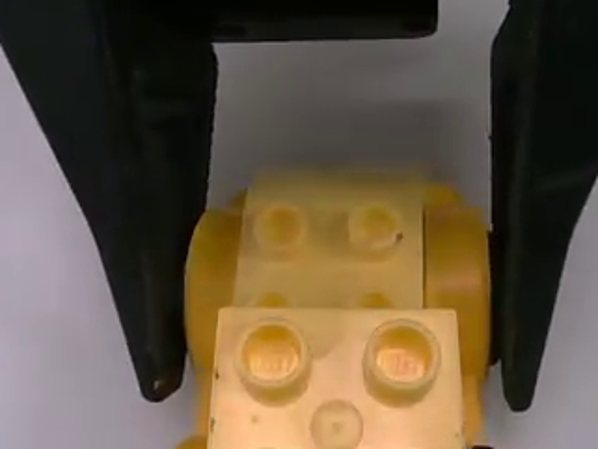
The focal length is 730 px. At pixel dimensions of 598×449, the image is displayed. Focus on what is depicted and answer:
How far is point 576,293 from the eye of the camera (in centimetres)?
15.6

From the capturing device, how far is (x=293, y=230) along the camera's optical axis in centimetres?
12.4

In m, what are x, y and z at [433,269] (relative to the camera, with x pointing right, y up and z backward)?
(0.023, -0.008, -0.124)

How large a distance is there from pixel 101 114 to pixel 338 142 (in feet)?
0.268

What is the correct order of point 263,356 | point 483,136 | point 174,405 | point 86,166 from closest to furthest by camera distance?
point 263,356 < point 86,166 < point 174,405 < point 483,136

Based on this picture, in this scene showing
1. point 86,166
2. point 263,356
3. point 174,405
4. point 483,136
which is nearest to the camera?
point 263,356

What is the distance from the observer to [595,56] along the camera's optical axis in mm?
101

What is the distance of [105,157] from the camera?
0.383 feet

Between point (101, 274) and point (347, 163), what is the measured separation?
6.5cm

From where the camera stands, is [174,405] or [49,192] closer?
[174,405]

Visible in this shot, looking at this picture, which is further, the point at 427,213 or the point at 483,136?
the point at 483,136

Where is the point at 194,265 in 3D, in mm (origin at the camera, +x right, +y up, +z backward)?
(-19, -7, -134)

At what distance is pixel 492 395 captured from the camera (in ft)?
0.481

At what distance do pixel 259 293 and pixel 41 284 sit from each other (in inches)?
3.00

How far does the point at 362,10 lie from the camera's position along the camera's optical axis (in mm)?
144

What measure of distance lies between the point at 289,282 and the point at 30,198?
95mm

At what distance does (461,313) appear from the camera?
124 millimetres

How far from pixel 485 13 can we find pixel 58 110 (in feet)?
0.430

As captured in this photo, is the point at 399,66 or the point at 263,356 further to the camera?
the point at 399,66

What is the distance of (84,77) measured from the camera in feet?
0.367

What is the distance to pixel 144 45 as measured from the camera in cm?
12.2

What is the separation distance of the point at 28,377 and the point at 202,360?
0.168ft

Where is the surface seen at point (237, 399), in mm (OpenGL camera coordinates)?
(-8, -22, -93)
